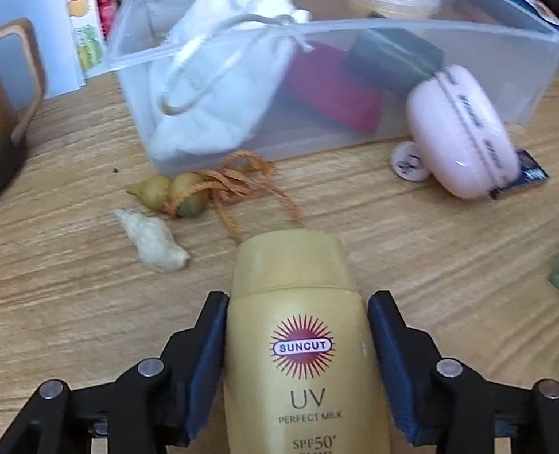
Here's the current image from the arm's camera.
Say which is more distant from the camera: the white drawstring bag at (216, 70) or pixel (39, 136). Pixel (39, 136)
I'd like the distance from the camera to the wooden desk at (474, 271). About 13.9 cm
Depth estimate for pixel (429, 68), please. About 14.9 cm
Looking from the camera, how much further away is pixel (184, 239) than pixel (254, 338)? About 5.3 cm
